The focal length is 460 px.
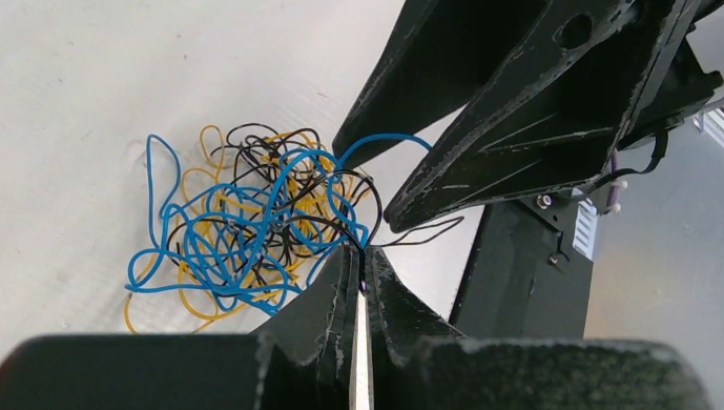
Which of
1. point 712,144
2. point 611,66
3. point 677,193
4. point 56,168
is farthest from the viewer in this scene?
point 712,144

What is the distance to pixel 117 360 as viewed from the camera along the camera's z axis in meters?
0.032

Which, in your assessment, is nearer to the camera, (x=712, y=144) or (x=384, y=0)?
(x=384, y=0)

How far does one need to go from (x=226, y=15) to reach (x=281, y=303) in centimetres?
21.6

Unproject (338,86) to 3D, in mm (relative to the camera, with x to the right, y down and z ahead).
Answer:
(-18, -95, 367)

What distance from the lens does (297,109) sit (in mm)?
341

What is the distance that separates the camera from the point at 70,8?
286mm

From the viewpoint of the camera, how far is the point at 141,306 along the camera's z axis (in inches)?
9.89

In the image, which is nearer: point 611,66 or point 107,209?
point 611,66

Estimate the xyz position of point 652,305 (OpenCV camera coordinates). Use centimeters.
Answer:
(30.1, 10.4, 46.6)

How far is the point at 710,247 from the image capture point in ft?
1.839

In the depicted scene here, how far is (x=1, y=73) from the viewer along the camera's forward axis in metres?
0.256

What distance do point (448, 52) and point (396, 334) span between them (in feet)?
0.414

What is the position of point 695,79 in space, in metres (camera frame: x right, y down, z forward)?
(0.260, -0.098, 0.348)

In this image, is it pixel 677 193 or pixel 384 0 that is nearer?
pixel 384 0

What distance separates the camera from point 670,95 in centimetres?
35.6

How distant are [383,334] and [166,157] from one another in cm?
24.8

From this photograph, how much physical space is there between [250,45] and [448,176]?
24.7 centimetres

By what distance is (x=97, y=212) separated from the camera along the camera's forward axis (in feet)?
0.839

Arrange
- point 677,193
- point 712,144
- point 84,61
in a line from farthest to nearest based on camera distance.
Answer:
point 712,144
point 677,193
point 84,61

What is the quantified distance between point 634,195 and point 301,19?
0.417 meters

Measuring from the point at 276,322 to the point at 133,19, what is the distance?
297 mm

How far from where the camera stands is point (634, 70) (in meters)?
0.134
